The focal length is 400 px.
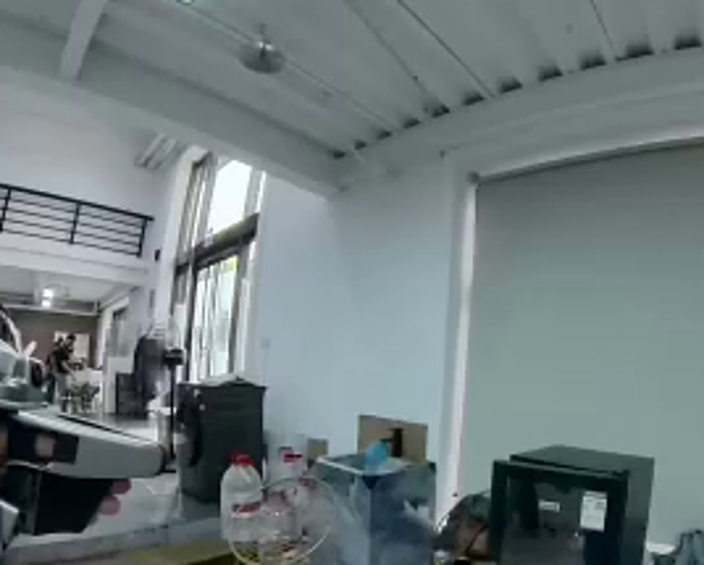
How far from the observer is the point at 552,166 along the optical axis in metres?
2.153

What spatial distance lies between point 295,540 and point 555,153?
2660 millimetres

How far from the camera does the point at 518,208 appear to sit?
2.258 metres

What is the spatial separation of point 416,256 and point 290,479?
5.121 feet

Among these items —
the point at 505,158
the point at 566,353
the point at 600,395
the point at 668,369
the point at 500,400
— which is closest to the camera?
the point at 668,369

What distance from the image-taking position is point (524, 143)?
2171 mm

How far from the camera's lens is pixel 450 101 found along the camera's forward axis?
7.933ft

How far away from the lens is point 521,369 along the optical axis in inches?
79.08

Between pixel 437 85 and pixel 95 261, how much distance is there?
23.405ft

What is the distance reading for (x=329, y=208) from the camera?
3377mm

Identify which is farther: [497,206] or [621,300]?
[497,206]

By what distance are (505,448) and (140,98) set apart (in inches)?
114.33

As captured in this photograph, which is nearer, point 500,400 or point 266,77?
point 500,400

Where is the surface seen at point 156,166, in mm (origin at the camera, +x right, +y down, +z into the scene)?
(-3859, -2332, 8005)

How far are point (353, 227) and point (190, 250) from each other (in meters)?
4.352

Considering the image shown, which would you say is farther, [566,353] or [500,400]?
[500,400]

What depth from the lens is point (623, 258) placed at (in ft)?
5.675

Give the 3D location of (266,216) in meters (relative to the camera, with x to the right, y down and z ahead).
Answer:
(-0.859, -0.664, 4.199)

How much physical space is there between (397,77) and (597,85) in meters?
1.091

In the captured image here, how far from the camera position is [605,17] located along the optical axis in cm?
150.4

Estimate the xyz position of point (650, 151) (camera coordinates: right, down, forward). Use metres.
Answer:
(1.500, -0.784, 1.745)

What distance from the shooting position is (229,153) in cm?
278.4

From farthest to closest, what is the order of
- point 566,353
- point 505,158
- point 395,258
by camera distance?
1. point 395,258
2. point 505,158
3. point 566,353
